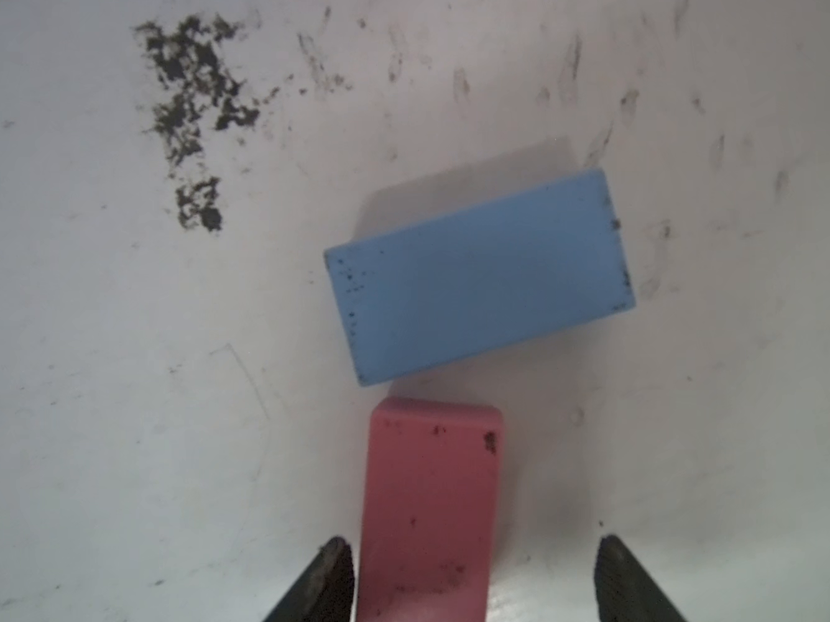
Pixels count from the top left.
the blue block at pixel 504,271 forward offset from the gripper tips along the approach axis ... 0.8 in
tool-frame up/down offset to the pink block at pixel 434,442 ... up: 1.1 in
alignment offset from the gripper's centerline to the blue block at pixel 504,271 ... right: 0.2 in / up: 2.3 in
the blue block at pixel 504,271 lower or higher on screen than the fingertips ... higher
